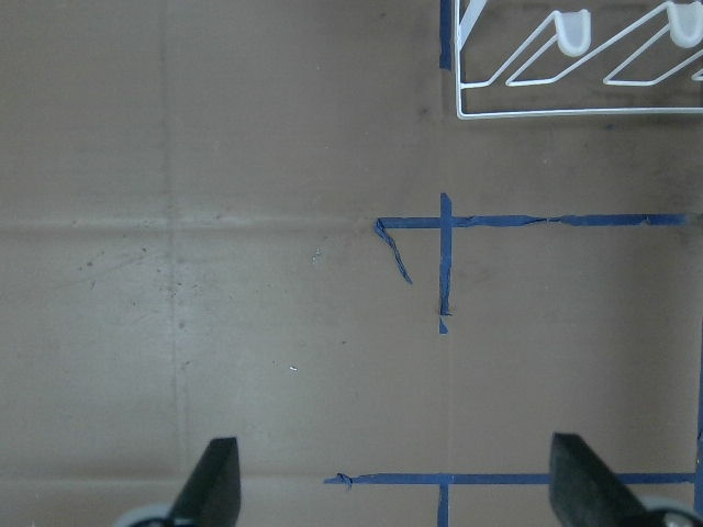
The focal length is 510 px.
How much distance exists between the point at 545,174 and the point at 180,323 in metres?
0.360

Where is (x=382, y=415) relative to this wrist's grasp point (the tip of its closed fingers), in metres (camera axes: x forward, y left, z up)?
(0.319, -0.015, -0.085)

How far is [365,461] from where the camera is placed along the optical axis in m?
0.483

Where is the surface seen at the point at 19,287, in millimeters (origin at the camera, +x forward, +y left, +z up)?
(479, 315, -22)

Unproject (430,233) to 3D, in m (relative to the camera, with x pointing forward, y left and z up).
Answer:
(0.464, -0.069, 0.027)

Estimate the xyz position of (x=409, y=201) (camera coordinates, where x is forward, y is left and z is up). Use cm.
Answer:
(46.2, -5.0, 5.6)

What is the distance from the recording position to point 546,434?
47.5 centimetres

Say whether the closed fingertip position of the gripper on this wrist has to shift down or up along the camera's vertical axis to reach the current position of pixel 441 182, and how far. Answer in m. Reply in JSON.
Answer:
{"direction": "up", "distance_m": 0.130}

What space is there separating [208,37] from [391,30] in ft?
0.536

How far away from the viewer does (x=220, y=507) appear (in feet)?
0.413

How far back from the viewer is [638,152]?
453 millimetres

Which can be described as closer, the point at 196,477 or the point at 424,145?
the point at 196,477

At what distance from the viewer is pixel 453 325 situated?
1.542 ft

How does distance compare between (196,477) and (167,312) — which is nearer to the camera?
(196,477)

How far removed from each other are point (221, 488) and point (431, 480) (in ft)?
1.309

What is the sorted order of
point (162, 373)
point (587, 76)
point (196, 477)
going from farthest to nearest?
point (162, 373) → point (587, 76) → point (196, 477)

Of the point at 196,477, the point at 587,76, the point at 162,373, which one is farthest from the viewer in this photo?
the point at 162,373

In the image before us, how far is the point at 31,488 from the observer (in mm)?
495

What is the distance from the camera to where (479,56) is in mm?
450

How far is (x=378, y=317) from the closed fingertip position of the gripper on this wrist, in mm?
312

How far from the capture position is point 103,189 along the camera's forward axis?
0.469 metres

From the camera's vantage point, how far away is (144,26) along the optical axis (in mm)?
456

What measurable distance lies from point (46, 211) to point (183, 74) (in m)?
0.180

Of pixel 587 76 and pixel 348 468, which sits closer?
pixel 587 76

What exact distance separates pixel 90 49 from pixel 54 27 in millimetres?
39

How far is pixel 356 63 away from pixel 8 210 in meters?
0.349

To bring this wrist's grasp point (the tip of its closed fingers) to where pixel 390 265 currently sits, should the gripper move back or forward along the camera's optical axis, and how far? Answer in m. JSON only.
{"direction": "forward", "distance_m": 0.307}
